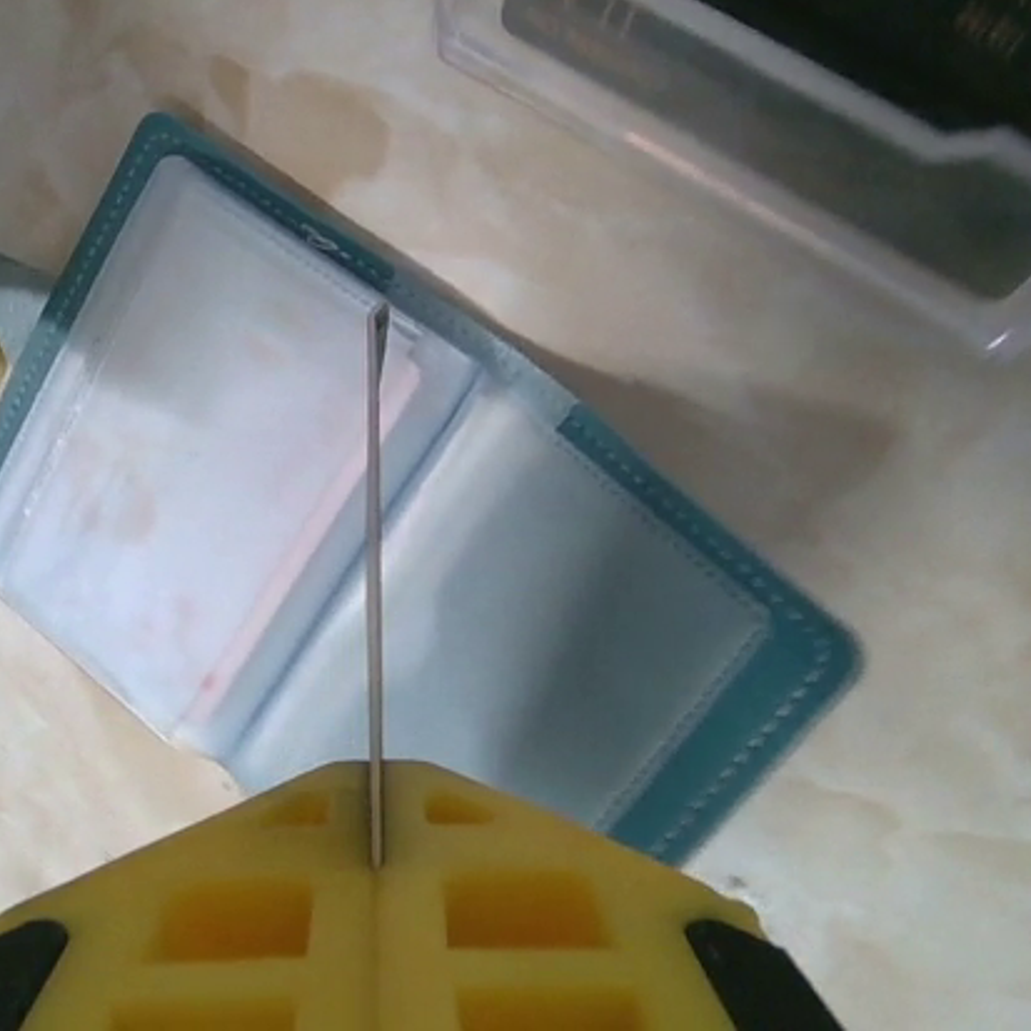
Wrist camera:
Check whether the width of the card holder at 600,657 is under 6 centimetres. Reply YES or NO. NO.
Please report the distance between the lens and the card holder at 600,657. 14.1 centimetres.
